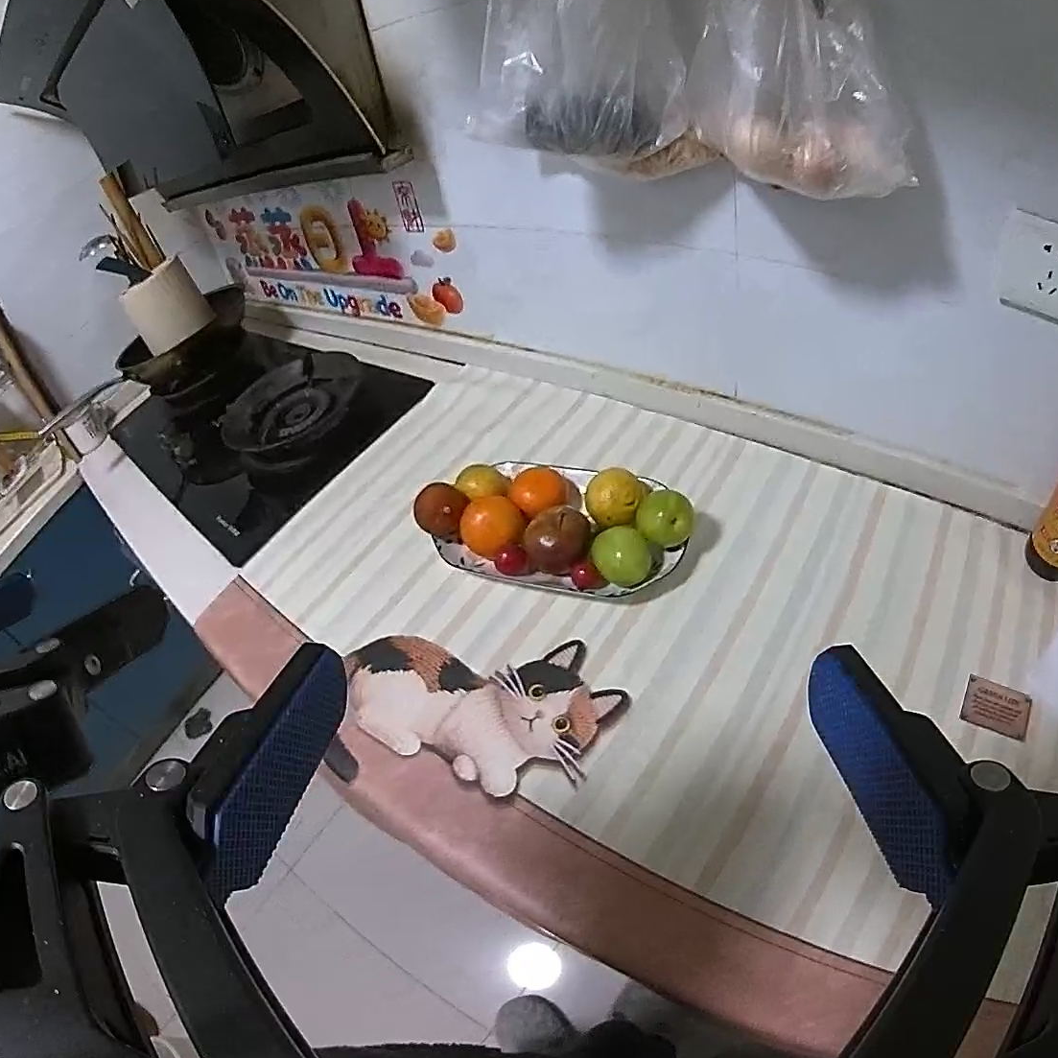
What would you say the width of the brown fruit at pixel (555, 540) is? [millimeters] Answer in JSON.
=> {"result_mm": 68}
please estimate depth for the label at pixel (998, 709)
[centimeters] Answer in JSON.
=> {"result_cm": 40.6}
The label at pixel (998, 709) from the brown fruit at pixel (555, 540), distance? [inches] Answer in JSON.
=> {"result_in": 17.7}
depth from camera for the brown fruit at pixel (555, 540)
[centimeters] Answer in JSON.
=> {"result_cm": 55.1}
